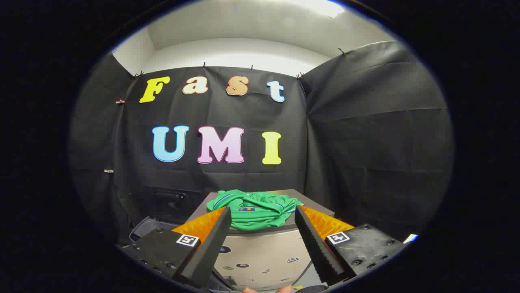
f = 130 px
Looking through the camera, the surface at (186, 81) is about 36 inches away.
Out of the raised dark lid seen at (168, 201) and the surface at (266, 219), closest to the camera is the surface at (266, 219).
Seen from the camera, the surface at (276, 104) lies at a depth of 45 inches.
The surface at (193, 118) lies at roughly 36 inches from the camera.
